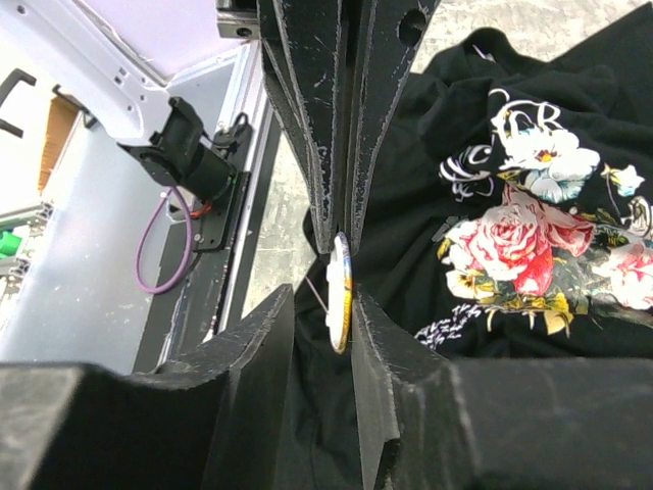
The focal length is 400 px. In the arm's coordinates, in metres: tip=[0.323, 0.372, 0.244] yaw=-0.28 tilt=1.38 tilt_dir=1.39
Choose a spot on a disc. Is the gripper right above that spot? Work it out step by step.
Disc: pixel (339, 291)
Where the gripper would land: (450, 379)
Error right in the image ≈ 0.012 m, ignoring height (the point only appears left of the landing spot because of the viewpoint)
Error up in the image ≈ -0.005 m, ignoring height (the point only appears above the landing spot because of the viewpoint)
Image right, in the arm's axes = (cos(yaw), sin(yaw)) = (cos(-0.28), sin(-0.28)) = (0.961, -0.276)
Image up, in the arm's axes = (-sin(yaw), cos(yaw)) = (0.276, 0.961)
Move = error right · image right + error up · image up = 0.012 · (0.961, -0.276) + (-0.005) · (0.276, 0.961) = (0.010, -0.008) m
New position = tip + move = (0.323, 0.372) + (0.010, -0.008) = (0.333, 0.364) m
Length of the move = √(0.010² + (-0.008)²) = 0.013 m
Lined up (within 0.02 m)? 0.013 < 0.02, so yes
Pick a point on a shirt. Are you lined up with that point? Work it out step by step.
Shirt: pixel (408, 204)
Where the gripper would land: (450, 379)
Error right in the image ≈ -0.016 m
Error up in the image ≈ 0.161 m
Image right, in the arm's axes = (cos(yaw), sin(yaw)) = (cos(-0.28), sin(-0.28)) = (0.961, -0.276)
Image up, in the arm's axes = (-sin(yaw), cos(yaw)) = (0.276, 0.961)
Move = error right · image right + error up · image up = -0.016 · (0.961, -0.276) + 0.161 · (0.276, 0.961) = (0.029, 0.159) m
New position = tip + move = (0.323, 0.372) + (0.029, 0.159) = (0.352, 0.531) m
Length of the move = √(0.029² + 0.159²) = 0.162 m
Lined up (within 0.02 m)? 0.162 ≥ 0.02, so no
